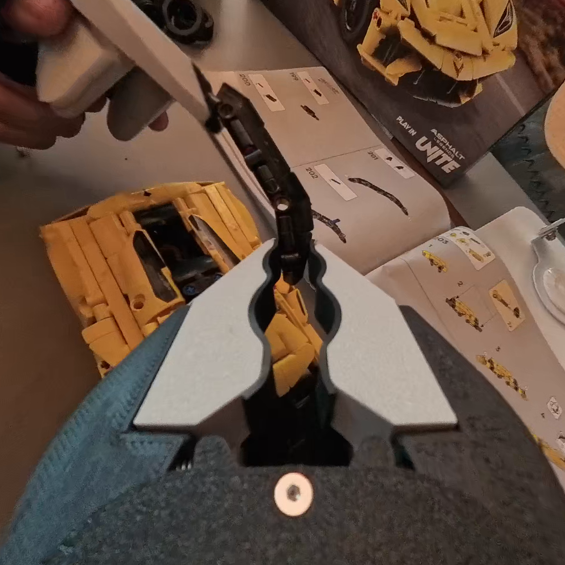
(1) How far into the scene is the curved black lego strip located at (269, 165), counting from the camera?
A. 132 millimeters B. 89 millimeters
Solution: A.
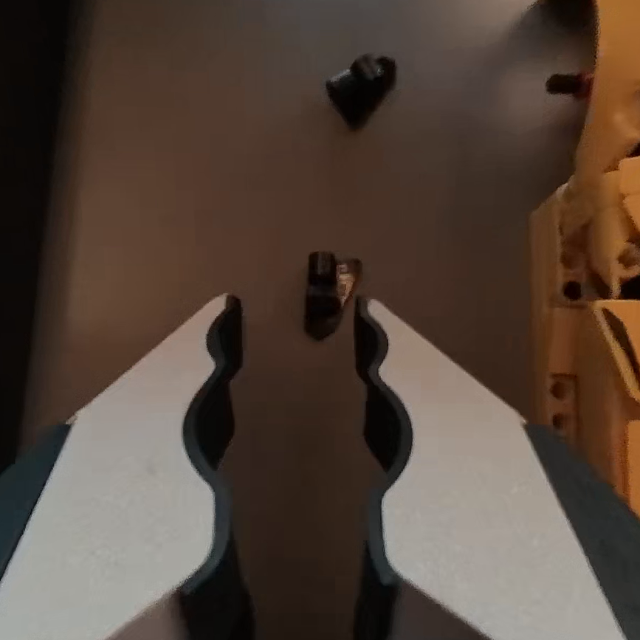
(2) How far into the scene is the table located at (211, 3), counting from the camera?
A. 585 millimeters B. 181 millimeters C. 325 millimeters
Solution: B.
